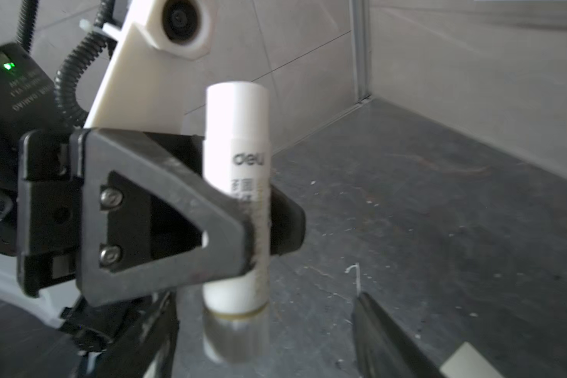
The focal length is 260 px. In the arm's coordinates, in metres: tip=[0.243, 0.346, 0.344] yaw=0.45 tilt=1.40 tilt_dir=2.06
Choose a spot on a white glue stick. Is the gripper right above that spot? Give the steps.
White glue stick: pixel (236, 163)
Where the gripper would land: (262, 303)
Gap right in the picture ≈ 0.002 m
Gap up in the picture ≈ 0.025 m
Picture right, in the arm's axes = (cos(yaw), sin(yaw)) = (cos(0.45), sin(0.45)) = (0.900, 0.435)
Picture up, in the arm's axes = (-sin(yaw), cos(yaw)) = (-0.435, 0.900)
Move = gap right × picture right + gap up × picture up = 0.002 × (0.900, 0.435) + 0.025 × (-0.435, 0.900) = (-0.009, 0.023) m
New position = tip + move = (0.243, 0.346) + (-0.009, 0.023) = (0.234, 0.369) m
Distance to move = √((-0.009)² + 0.023²) = 0.025 m
Lined up (within 0.02 m)? 0.025 ≥ 0.02, so no
